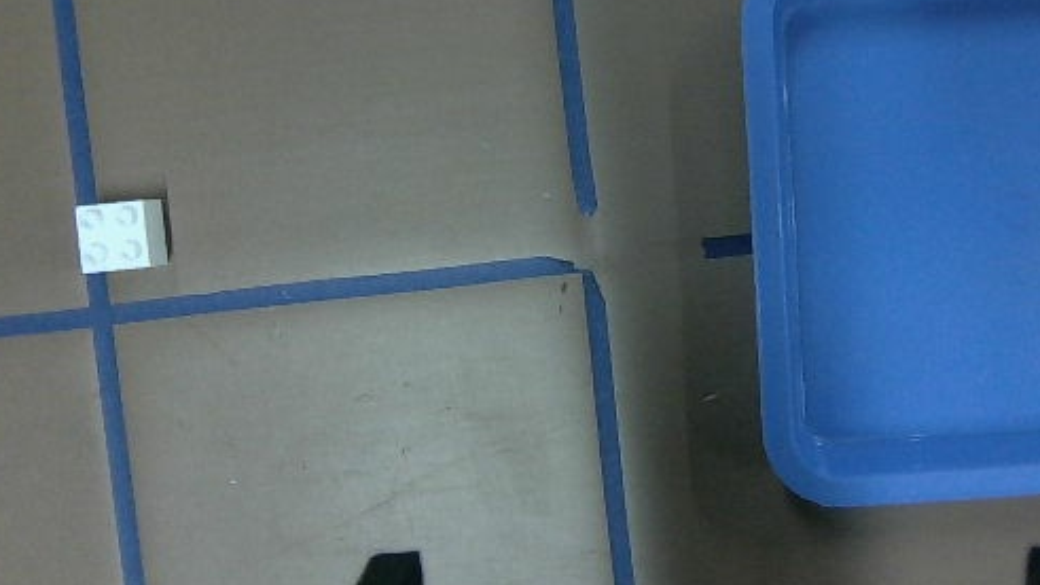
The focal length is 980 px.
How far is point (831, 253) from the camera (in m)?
0.488
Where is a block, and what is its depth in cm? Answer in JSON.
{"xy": [123, 236], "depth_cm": 47.5}
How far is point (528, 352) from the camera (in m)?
0.487
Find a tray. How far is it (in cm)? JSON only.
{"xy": [759, 225], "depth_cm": 45.6}
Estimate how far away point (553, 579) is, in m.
0.490
